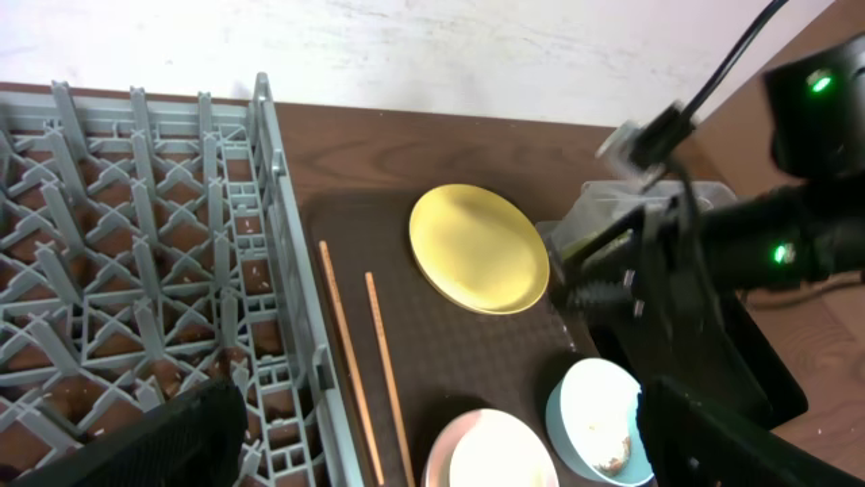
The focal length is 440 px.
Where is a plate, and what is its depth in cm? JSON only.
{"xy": [479, 249], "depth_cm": 54.6}
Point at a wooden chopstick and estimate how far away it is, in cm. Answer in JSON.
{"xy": [322, 244], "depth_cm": 46.4}
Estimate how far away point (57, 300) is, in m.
0.33
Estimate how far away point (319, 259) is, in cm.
45.5
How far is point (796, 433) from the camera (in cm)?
58.3
